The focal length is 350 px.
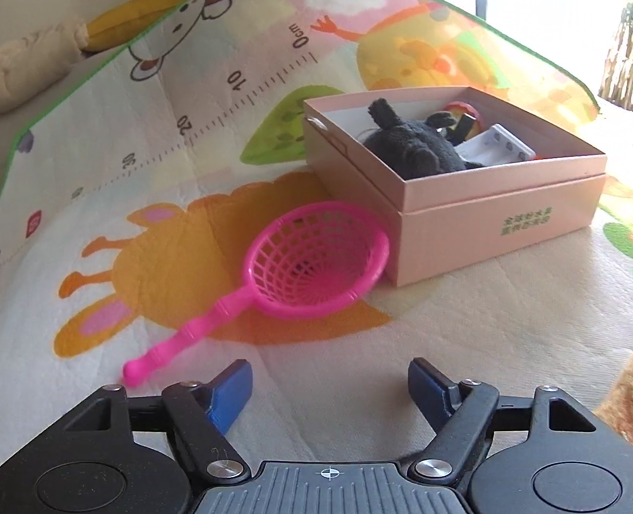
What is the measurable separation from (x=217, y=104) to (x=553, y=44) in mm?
2485

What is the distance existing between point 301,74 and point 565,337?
1.378 ft

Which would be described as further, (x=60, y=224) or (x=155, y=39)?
(x=155, y=39)

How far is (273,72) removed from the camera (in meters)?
0.430

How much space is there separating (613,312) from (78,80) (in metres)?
1.163

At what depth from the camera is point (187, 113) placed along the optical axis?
46.7cm

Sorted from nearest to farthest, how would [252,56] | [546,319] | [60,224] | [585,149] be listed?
[546,319] < [585,149] < [60,224] < [252,56]

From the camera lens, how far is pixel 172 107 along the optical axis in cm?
47.6

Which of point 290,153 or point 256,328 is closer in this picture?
point 256,328

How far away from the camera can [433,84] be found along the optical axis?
40.6 centimetres

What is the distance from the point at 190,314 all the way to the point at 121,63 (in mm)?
564

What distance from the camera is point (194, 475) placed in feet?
0.196

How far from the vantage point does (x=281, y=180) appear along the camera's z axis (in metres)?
0.324

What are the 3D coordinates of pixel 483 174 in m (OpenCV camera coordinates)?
(0.091, -0.047, 0.175)

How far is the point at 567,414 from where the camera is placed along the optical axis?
0.070 meters

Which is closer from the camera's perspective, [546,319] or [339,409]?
[339,409]

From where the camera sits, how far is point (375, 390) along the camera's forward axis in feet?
0.511

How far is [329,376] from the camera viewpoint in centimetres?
16.5

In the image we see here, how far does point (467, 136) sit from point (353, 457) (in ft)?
0.970

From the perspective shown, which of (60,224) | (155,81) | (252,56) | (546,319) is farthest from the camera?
(155,81)

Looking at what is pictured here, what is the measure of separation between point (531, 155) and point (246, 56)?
15.32 inches

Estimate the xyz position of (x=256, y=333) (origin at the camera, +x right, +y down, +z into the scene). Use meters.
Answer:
(-0.033, 0.042, 0.190)

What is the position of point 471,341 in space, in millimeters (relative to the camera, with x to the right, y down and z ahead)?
(81, 44, 171)
